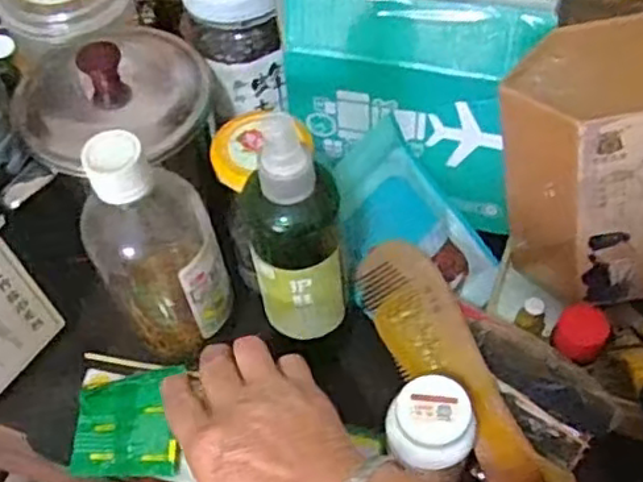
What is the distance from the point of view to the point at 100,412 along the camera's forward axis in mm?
501

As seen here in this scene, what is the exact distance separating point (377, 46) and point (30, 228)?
268 millimetres

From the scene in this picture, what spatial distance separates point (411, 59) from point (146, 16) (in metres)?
0.211

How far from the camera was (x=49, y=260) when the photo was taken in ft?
1.814

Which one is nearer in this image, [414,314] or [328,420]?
[328,420]

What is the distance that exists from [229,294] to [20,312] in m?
0.134

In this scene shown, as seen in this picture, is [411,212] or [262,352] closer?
[262,352]

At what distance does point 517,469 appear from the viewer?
0.445 meters

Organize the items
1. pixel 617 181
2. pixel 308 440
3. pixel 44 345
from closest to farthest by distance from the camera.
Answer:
pixel 308 440
pixel 617 181
pixel 44 345

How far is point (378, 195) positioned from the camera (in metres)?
0.523

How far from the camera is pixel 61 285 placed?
554 mm

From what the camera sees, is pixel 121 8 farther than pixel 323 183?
Yes

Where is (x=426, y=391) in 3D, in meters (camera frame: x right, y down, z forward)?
(0.056, 0.081, 0.412)

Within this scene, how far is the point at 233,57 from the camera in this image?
52.5 centimetres

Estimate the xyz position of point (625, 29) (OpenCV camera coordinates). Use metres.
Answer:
(0.162, -0.112, 0.423)

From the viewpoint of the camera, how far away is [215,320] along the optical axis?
1.654 feet

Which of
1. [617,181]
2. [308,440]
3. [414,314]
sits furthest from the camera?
[414,314]

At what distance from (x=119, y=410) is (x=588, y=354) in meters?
0.298

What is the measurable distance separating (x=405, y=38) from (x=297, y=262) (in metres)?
0.162

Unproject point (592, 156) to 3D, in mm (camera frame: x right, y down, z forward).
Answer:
(139, -43, 402)

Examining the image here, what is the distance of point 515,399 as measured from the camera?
467 millimetres

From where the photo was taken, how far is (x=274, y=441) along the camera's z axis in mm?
368

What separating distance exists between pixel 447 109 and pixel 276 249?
165 mm
